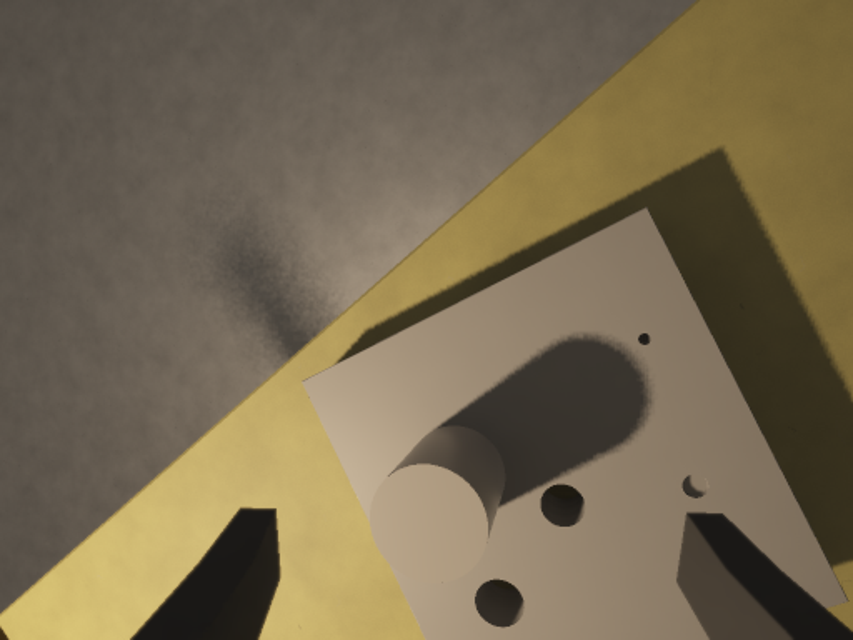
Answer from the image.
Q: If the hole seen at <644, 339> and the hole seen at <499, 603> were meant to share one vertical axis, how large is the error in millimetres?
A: 166
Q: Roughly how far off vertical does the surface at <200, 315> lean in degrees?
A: 90
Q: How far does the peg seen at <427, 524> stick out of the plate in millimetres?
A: 69
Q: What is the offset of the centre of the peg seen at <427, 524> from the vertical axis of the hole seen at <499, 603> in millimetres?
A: 76
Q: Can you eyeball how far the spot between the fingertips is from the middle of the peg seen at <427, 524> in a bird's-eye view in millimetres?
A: 73
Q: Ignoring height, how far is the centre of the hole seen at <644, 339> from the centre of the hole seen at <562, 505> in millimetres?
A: 99
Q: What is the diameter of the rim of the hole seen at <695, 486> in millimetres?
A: 12
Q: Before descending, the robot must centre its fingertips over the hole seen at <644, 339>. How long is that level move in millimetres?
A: 56
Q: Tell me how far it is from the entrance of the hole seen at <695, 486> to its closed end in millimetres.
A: 4
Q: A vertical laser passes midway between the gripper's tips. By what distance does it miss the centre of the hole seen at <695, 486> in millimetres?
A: 97
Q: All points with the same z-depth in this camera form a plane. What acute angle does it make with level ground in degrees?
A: 14
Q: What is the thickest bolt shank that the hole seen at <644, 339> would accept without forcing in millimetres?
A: 6
